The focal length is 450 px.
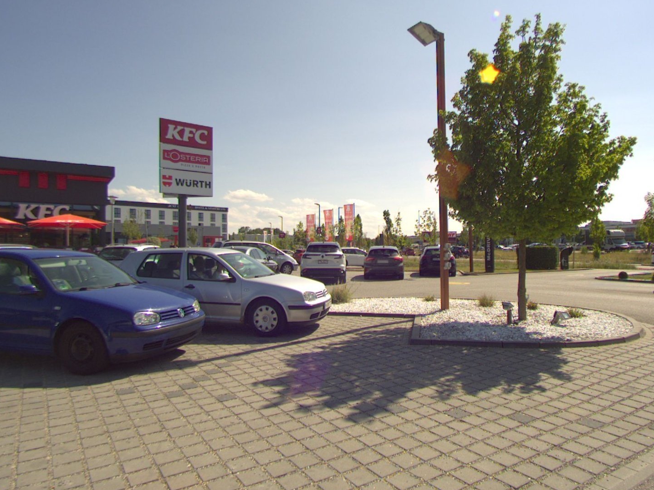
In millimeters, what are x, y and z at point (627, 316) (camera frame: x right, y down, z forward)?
(5631, 1297, 8268)

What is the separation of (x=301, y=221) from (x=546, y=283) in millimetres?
58660

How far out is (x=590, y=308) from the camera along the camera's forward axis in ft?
30.9

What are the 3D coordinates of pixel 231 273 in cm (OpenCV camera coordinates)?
(-187, 54, 896)

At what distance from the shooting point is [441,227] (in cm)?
963

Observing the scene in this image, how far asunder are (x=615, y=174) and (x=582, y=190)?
1547mm

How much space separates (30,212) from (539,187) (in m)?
32.4

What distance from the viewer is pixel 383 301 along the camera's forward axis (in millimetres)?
11084

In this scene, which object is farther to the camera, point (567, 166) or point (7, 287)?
point (567, 166)

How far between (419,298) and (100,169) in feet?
89.0

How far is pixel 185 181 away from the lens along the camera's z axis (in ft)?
222

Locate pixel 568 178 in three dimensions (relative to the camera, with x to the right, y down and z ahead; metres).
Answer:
(3.98, -1.06, 7.32)

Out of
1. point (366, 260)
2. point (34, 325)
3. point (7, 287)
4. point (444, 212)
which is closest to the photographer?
point (34, 325)

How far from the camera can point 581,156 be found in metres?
6.68

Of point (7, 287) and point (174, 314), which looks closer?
point (174, 314)

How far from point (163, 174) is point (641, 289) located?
62.6 meters

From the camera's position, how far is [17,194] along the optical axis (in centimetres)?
2988

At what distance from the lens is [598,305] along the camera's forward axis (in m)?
10.1

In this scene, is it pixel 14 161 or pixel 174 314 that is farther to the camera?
pixel 14 161

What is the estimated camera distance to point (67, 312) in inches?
214

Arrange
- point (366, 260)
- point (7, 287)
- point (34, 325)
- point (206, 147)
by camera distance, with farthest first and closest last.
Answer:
point (206, 147)
point (366, 260)
point (7, 287)
point (34, 325)

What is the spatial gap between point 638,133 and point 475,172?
2.49 m

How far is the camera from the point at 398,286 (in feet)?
51.8
